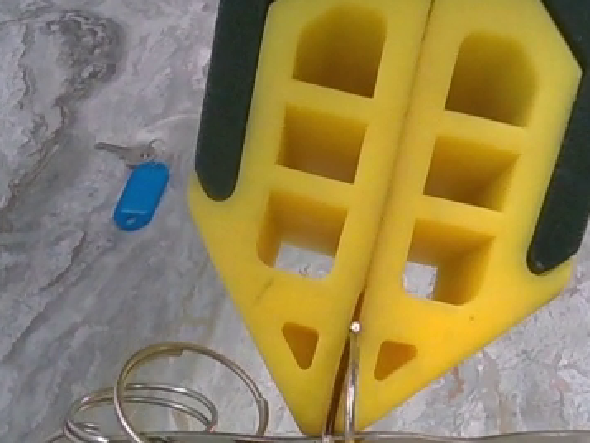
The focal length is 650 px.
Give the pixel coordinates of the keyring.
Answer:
[147,409]

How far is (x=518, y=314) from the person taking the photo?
0.273ft

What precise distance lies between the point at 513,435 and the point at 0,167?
32.3cm

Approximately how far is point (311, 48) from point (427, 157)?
2.1 cm

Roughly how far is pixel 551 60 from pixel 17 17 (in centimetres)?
51.4

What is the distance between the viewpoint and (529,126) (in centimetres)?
8.0

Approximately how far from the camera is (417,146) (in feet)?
0.266

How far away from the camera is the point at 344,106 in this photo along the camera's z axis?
0.081 metres

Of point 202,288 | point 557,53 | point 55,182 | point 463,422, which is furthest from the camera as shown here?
point 55,182

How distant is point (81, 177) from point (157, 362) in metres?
0.139

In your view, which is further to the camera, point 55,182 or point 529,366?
point 55,182

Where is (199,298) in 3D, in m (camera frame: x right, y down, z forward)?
(-0.046, 0.037, 0.312)

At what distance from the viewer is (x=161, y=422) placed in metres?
0.273

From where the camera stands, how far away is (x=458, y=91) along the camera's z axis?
8.7 cm

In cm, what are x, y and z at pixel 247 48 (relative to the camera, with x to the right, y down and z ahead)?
(-0.6, -2.2, 8.2)

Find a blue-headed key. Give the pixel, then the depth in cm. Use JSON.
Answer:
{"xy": [141, 194], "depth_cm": 35.9}

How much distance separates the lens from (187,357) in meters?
0.292

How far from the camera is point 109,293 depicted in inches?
12.65
